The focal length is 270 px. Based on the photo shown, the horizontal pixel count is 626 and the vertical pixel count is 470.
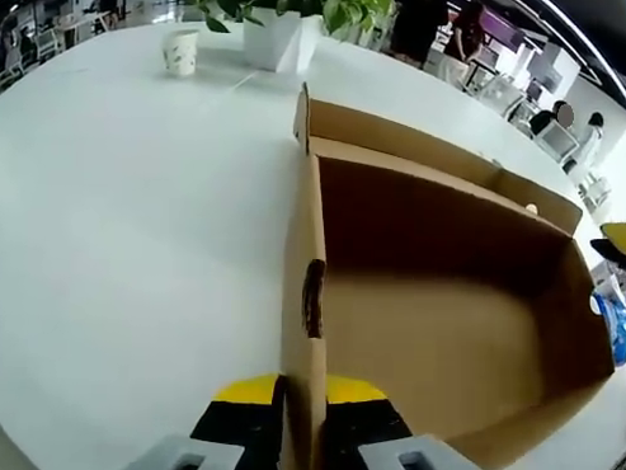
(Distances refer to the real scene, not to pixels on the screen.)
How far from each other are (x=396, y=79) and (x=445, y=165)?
444 millimetres

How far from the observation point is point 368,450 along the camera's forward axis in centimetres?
5.3

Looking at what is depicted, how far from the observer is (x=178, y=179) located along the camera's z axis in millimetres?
223

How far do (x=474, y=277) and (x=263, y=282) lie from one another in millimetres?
185

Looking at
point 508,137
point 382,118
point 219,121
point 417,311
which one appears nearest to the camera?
point 417,311

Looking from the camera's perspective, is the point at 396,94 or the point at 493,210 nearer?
the point at 493,210

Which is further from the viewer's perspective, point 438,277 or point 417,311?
point 438,277

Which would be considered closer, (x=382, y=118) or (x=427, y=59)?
(x=382, y=118)

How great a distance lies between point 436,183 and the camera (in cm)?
14.0

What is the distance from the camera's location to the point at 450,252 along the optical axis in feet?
0.614

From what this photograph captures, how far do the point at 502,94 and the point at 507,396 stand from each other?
9.606 feet

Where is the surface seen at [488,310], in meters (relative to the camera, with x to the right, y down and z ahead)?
(0.158, 0.064, 0.195)

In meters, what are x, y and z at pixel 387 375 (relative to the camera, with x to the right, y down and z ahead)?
(0.048, 0.087, 0.147)

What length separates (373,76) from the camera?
54.8cm

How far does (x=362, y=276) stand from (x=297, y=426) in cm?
11.9

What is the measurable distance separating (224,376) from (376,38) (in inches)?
131.71

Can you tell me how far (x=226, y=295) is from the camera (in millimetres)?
169

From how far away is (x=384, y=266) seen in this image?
7.58 inches

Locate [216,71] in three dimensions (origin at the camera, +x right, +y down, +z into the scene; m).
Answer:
(-0.169, -0.300, 0.398)

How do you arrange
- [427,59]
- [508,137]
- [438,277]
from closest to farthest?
[438,277]
[508,137]
[427,59]

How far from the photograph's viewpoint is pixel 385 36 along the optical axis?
2.188 meters

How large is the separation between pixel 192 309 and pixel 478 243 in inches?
8.43

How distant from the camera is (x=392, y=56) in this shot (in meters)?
2.224
